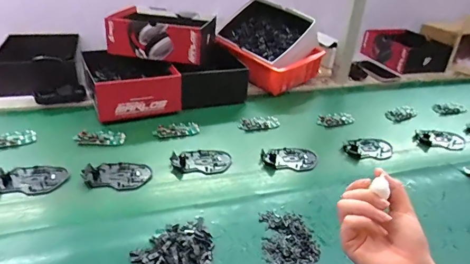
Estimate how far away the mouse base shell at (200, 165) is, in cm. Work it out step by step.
Endpoints: (170, 164), (232, 160)
Real size ≈ 12.0 cm
Size in the image = √((232 − 170)² + (164 − 160)²) = 62 px
Focal length ≈ 370 px
Depth = focal length × real size / size in the image = 370 × 12.0 / 62 = 71.6 cm
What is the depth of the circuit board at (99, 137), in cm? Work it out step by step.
Endpoints: (73, 138), (126, 138)
Real size ≈ 10.9 cm
Size in the image = 126 − 73 = 53 px
Depth = focal length × real size / size in the image = 370 × 10.9 / 53 = 76.1 cm
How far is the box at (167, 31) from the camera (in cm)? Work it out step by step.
Endpoints: (105, 28), (214, 41)
Real size ≈ 28.9 cm
Size in the image = √((214 − 105)² + (41 − 28)²) = 110 px
Depth = focal length × real size / size in the image = 370 × 28.9 / 110 = 97.2 cm
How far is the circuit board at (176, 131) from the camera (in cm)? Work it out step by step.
Endpoints: (152, 132), (199, 128)
Real size ≈ 10.5 cm
Size in the image = √((199 − 152)² + (132 − 128)²) = 47 px
Depth = focal length × real size / size in the image = 370 × 10.5 / 47 = 82.7 cm
